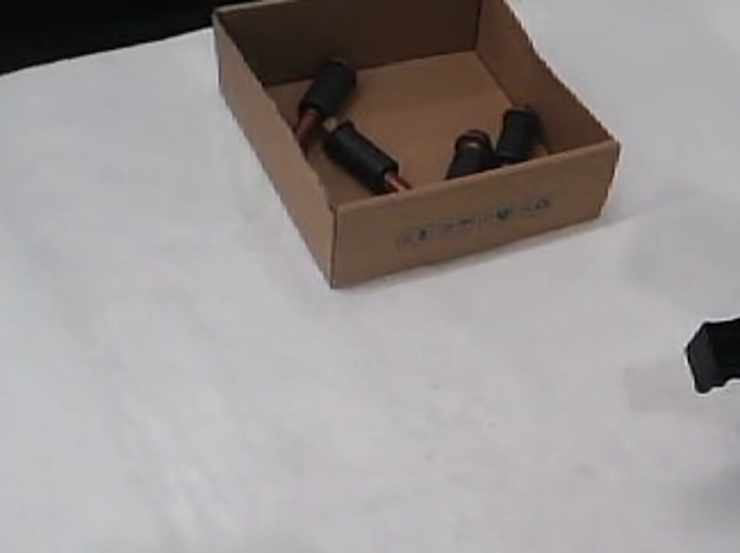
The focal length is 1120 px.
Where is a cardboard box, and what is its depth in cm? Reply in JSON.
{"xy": [440, 51], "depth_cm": 63.2}
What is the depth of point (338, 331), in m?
0.51
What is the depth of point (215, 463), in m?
0.46
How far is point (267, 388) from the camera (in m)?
0.49
